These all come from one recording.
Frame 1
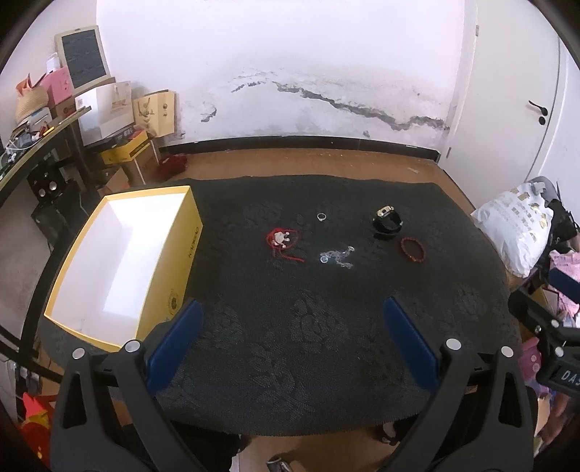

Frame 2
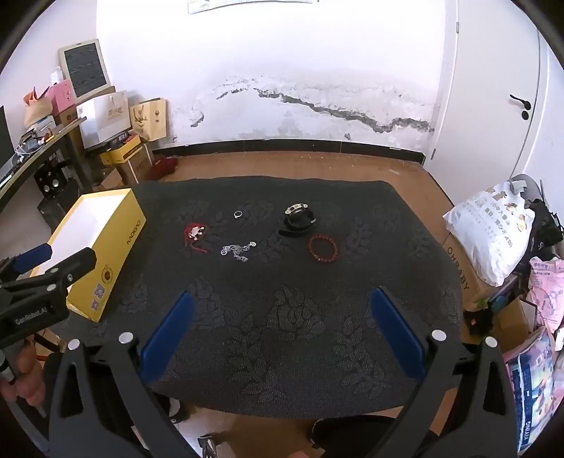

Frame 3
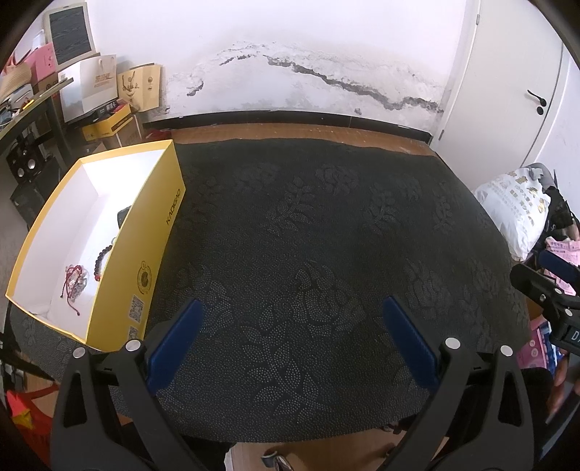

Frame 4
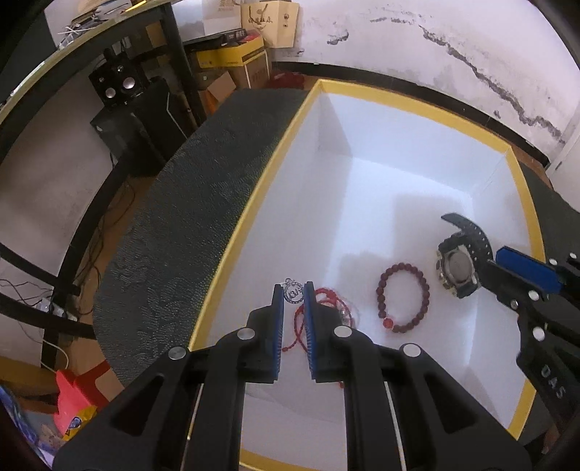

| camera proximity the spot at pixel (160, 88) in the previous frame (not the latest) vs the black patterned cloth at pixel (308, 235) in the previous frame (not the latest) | the black patterned cloth at pixel (308, 235) in the previous frame (not the latest) |
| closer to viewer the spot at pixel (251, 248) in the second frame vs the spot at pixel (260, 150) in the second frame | the spot at pixel (251, 248) in the second frame |
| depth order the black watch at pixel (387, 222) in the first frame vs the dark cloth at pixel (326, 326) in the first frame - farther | the black watch |
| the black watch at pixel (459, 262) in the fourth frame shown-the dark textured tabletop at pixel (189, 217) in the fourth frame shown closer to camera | the black watch |
